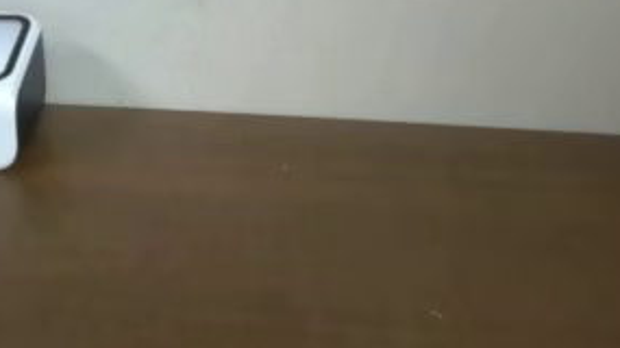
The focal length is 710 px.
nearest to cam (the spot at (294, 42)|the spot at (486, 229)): The spot at (486, 229).
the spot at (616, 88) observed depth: 25 inches.
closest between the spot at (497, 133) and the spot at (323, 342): The spot at (323, 342).
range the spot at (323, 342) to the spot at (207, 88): 12 inches.
